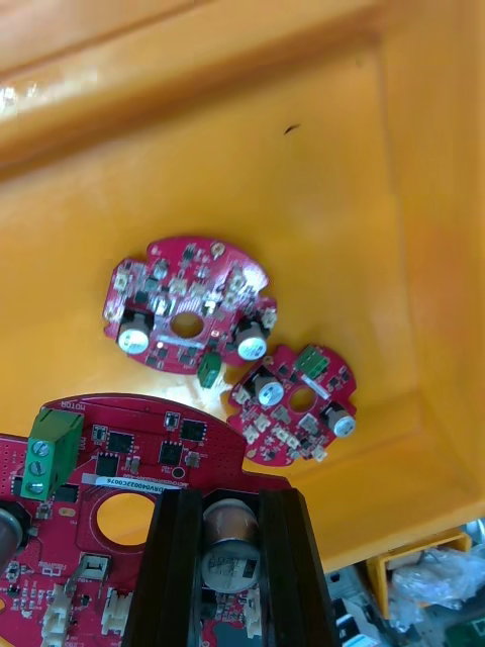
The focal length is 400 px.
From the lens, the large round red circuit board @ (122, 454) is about 11 cm away.
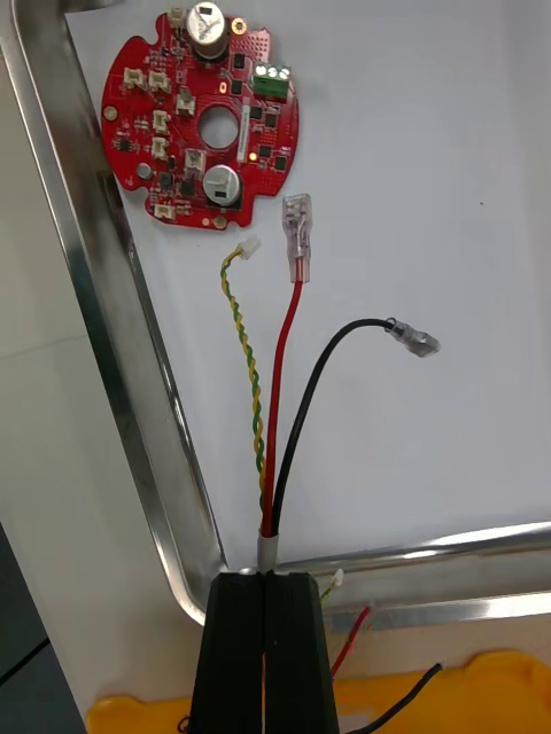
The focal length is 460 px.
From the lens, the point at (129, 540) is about 27 cm away.
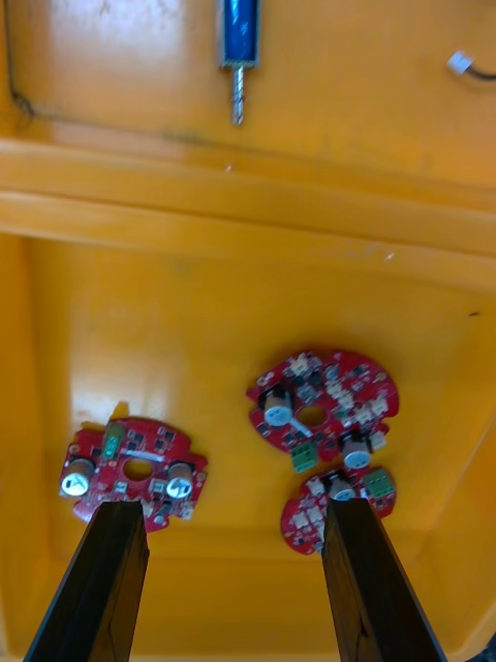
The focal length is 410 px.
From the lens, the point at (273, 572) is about 33 cm away.
